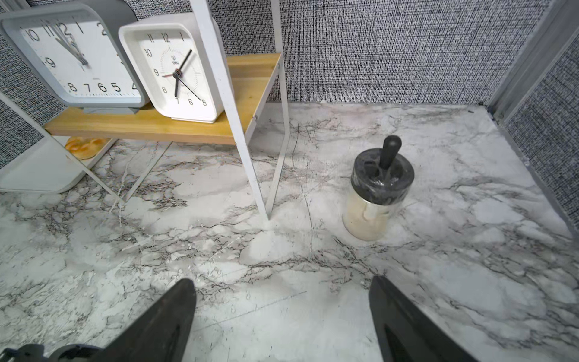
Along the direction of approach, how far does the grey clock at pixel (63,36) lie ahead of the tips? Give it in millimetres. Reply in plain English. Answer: Along where the gripper points, the separation between its tips and the grey clock at pixel (63,36) is 194 millimetres.
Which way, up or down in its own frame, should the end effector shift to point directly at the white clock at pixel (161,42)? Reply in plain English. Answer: For pointing at the white clock at pixel (161,42), the required vertical shift in gripper coordinates is up.
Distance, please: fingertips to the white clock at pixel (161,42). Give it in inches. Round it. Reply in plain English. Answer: Measured at the fingertips, my distance to the white clock at pixel (161,42) is 9 inches.
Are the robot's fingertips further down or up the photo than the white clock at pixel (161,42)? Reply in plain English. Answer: The robot's fingertips are further down in the photo.
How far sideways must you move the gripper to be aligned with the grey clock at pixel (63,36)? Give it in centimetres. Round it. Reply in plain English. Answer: The left-right offset of the grey clock at pixel (63,36) with respect to the end effector is 24 centimetres left.
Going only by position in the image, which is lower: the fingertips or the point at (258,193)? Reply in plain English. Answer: The fingertips are lower in the image.
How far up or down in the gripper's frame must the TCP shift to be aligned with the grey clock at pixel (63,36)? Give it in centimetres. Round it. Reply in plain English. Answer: The gripper's vertical error to the grey clock at pixel (63,36), expressed in its own frame, is 12 centimetres up.
